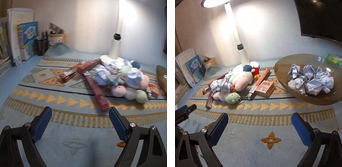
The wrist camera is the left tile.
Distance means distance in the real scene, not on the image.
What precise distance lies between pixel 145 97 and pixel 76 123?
18.7 centimetres

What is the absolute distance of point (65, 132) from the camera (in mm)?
132

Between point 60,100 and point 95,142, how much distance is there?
121 mm

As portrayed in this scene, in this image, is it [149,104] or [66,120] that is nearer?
[66,120]

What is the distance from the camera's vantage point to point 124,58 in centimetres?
45.4

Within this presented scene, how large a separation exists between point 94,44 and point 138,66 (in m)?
0.270

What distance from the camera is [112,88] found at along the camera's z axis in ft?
0.658

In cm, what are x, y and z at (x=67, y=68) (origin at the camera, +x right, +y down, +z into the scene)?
(-6.0, -5.5, 30.4)

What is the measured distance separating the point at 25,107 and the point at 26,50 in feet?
1.107

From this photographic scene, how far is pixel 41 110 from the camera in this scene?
16.1 centimetres

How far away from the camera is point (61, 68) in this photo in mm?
302

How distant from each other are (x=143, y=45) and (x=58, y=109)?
56.4cm

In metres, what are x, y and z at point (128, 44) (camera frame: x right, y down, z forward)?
(0.265, -0.227, 0.398)

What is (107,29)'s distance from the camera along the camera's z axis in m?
0.362

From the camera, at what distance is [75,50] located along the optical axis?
0.454m

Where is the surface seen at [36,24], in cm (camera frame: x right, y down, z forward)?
(-26.6, -34.5, 33.1)

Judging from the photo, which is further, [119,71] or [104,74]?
[119,71]

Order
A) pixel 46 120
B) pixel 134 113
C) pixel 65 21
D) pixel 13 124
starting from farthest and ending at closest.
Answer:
pixel 65 21 > pixel 134 113 > pixel 13 124 > pixel 46 120

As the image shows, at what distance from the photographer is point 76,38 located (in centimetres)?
41.5

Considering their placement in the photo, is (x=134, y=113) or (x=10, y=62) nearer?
(x=134, y=113)

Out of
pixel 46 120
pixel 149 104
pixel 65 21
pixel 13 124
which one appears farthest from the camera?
pixel 65 21

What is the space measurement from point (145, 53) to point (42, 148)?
64.4cm

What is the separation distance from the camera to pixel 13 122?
0.119 m
